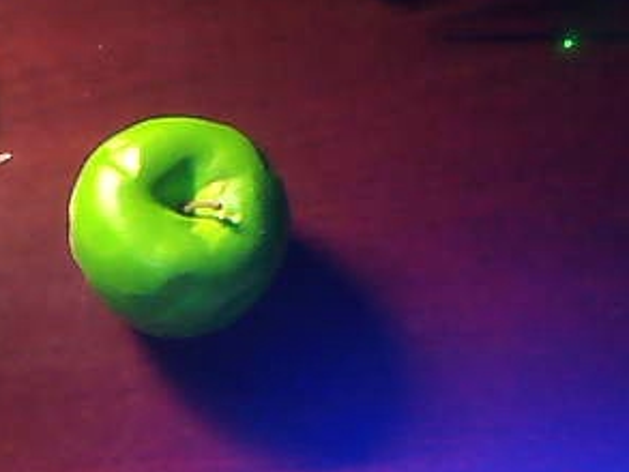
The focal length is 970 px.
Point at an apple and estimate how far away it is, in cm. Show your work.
Position in the image: (177, 202)
Edges: (100, 143), (257, 300)
Apparent span = sqrt((257 - 100)^2 + (300 - 143)^2) = 222 px
Actual span ≈ 7.9 cm
Depth = focal length * actual span / apparent span = 970 * 7.9 / 222 = 34.5 cm
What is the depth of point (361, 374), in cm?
38.2
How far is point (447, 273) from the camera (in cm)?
40.5
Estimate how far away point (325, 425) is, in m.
0.37
